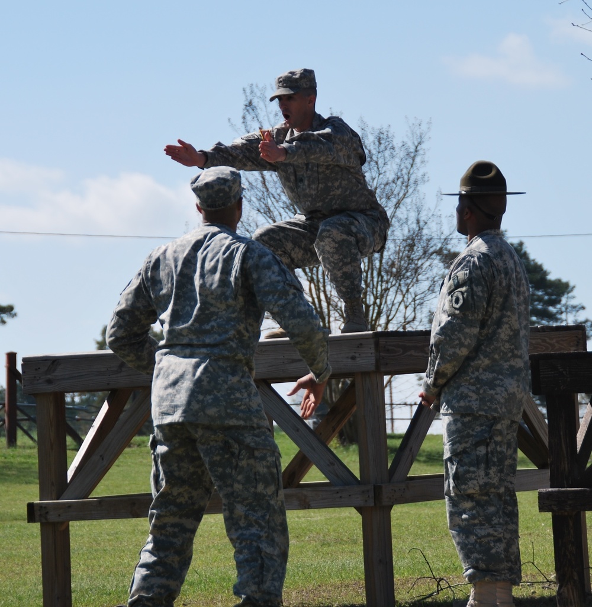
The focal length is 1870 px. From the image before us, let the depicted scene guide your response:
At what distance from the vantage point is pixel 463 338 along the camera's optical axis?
9.13m

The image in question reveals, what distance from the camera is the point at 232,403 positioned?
797 centimetres

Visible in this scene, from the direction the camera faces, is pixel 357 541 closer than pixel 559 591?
No

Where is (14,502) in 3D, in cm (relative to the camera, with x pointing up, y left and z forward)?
(-389, 549, 3653)

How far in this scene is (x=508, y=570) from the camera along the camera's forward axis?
8945 mm

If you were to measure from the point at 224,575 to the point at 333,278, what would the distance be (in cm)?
560

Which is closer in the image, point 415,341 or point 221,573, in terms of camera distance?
point 415,341

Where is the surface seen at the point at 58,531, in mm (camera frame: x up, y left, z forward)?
(-1525, 1588, 12539)

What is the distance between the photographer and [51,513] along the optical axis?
12406mm

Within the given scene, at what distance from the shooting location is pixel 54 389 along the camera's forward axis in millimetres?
12617

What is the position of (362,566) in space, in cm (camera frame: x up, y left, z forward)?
(-254, -64, 1809)

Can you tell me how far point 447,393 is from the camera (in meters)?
9.34

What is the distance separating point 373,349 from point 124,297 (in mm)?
3313

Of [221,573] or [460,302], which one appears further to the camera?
[221,573]

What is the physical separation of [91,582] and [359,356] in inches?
243

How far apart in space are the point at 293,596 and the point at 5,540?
39.5 ft

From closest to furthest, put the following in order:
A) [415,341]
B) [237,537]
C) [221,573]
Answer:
[237,537] < [415,341] < [221,573]

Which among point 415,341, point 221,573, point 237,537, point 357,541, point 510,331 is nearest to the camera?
point 237,537

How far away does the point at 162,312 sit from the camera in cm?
863

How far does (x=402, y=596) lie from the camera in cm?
1394

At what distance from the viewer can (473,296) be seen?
30.0 feet

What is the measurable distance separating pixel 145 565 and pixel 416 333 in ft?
14.7

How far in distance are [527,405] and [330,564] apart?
19.4ft
